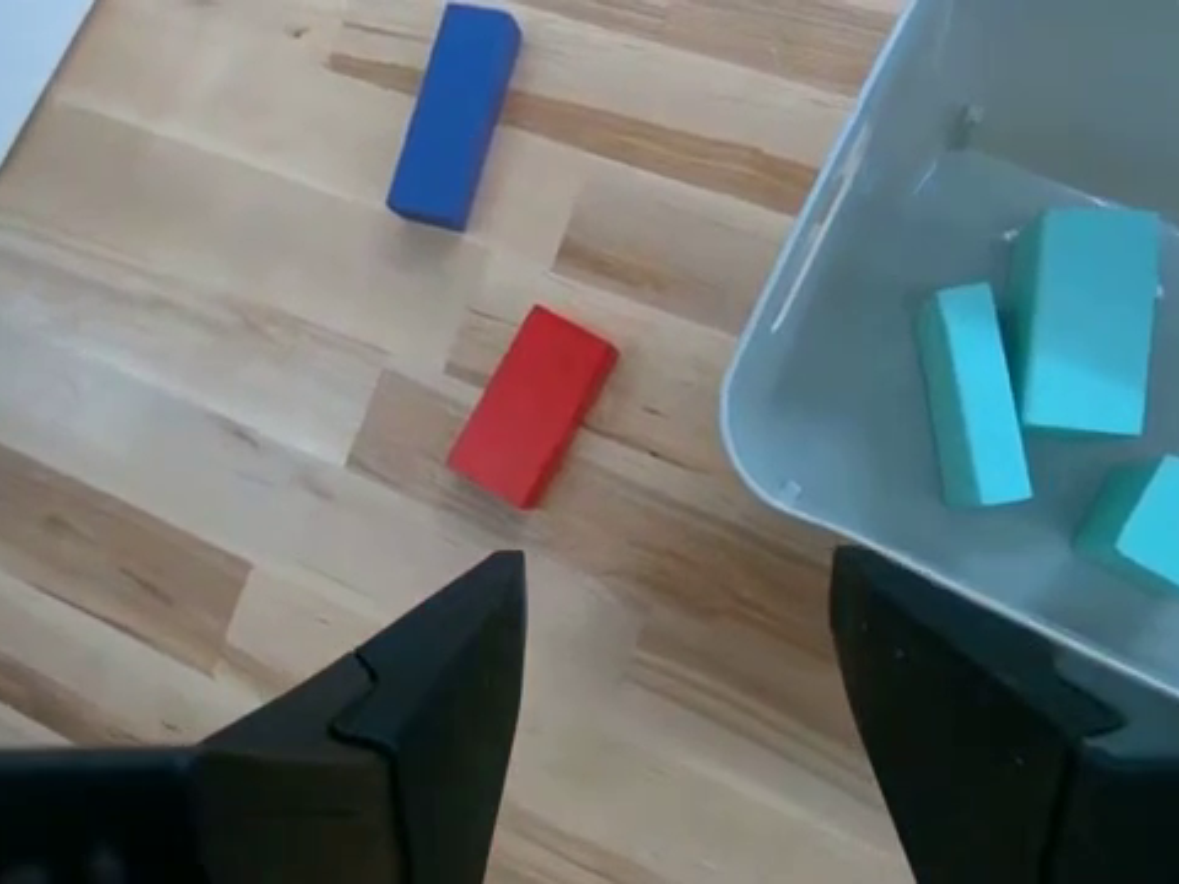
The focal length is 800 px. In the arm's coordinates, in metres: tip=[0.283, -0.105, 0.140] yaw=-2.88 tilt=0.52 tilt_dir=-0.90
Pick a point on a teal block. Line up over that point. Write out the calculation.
Teal block: pixel (976, 428)
Going straight down, the gripper lands at: (752, 552)
Offset right in the image ~ 0.062 m
Offset up in the image ~ 0.034 m
Image right, in the arm's axes = (cos(yaw), sin(yaw)) = (cos(-2.88), sin(-2.88)) = (-0.966, -0.259)
Image up, in the arm's axes = (-sin(yaw), cos(yaw)) = (0.259, -0.966)
Move = offset right * image right + offset up * image up = 0.062 * (-0.966, -0.259) + 0.034 * (0.259, -0.966) = (-0.051, -0.049) m
Target = tip + move = (0.283, -0.105) + (-0.051, -0.049) = (0.232, -0.154) m
Length of the move = sqrt((-0.051)**2 + (-0.049)**2) = 0.071 m
Lined up before the move (within 0.02 m)? 0.071 >= 0.02, so no
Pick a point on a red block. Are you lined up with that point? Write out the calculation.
Red block: pixel (556, 367)
Going straight down, the gripper lands at: (752, 552)
Offset right in the image ~ -0.060 m
Offset up in the image ~ 0.059 m
Image right, in the arm's axes = (cos(yaw), sin(yaw)) = (cos(-2.88), sin(-2.88)) = (-0.966, -0.259)
Image up, in the arm's axes = (-sin(yaw), cos(yaw)) = (0.259, -0.966)
Move = offset right * image right + offset up * image up = -0.060 * (-0.966, -0.259) + 0.059 * (0.259, -0.966) = (0.073, -0.041) m
Target = tip + move = (0.283, -0.105) + (0.073, -0.041) = (0.356, -0.146) m
Length of the move = sqrt(0.073**2 + (-0.041)**2) = 0.084 m
Lined up (within 0.02 m)? 0.084 >= 0.02, so no
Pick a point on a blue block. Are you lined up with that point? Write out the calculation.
Blue block: pixel (463, 89)
Going straight down, the gripper lands at: (752, 552)
Offset right in the image ~ -0.093 m
Offset up in the image ~ 0.158 m
Image right, in the arm's axes = (cos(yaw), sin(yaw)) = (cos(-2.88), sin(-2.88)) = (-0.966, -0.259)
Image up, in the arm's axes = (-sin(yaw), cos(yaw)) = (0.259, -0.966)
Move = offset right * image right + offset up * image up = -0.093 * (-0.966, -0.259) + 0.158 * (0.259, -0.966) = (0.131, -0.129) m
Target = tip + move = (0.283, -0.105) + (0.131, -0.129) = (0.414, -0.234) m
Length of the move = sqrt(0.131**2 + (-0.129)**2) = 0.184 m
Lined up (within 0.02 m)? 0.184 >= 0.02, so no
